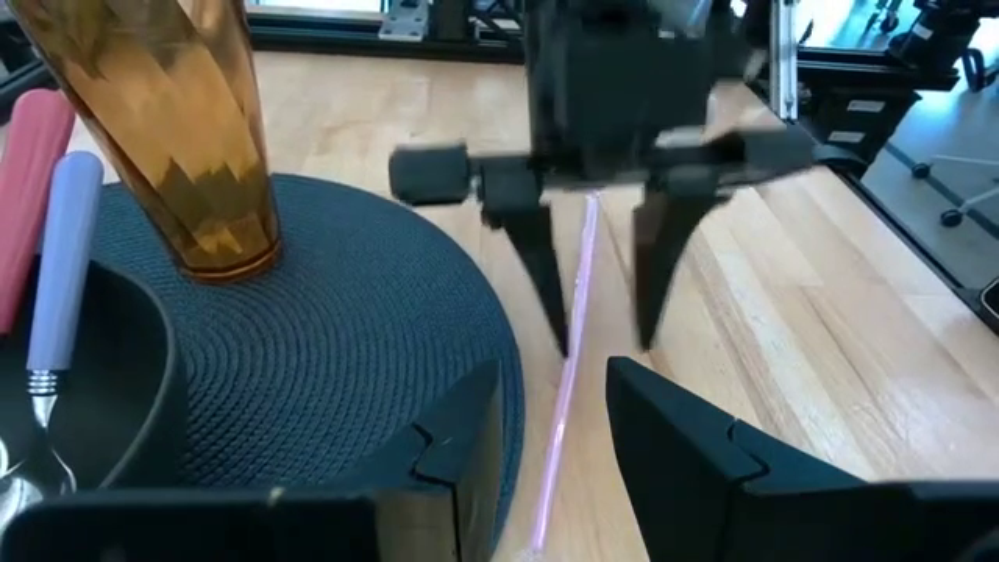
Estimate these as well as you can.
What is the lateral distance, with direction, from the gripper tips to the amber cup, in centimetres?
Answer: Left: 15.9 centimetres
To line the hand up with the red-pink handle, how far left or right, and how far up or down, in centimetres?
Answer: Left: 19.2 centimetres and up: 5.1 centimetres
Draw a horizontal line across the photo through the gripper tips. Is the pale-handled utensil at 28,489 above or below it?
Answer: Below
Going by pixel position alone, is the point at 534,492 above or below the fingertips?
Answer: Below
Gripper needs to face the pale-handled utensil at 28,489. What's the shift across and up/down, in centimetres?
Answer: Left: 17.8 centimetres and down: 7.3 centimetres
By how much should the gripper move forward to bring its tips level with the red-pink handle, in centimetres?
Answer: 11.1 centimetres
